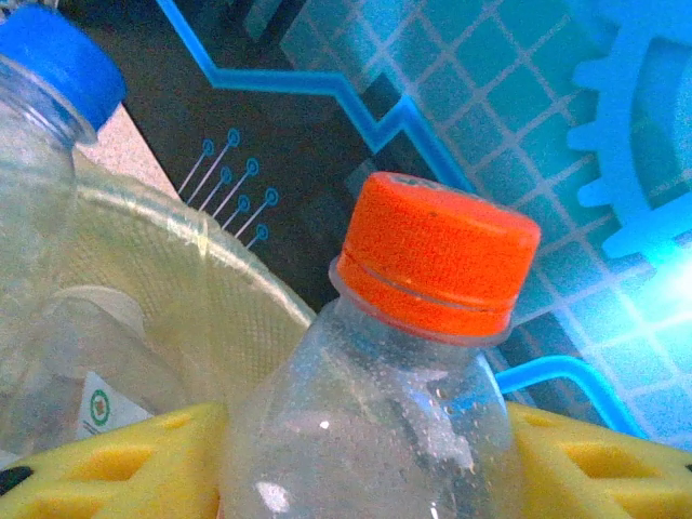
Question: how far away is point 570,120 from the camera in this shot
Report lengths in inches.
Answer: 10 in.

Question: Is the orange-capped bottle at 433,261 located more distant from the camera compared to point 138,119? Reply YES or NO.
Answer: NO.

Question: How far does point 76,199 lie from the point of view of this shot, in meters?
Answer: 0.14 m.

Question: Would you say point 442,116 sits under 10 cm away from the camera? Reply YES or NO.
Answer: NO.

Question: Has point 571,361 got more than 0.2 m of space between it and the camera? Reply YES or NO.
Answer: YES.

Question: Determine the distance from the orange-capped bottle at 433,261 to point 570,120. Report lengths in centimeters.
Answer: 24 cm.

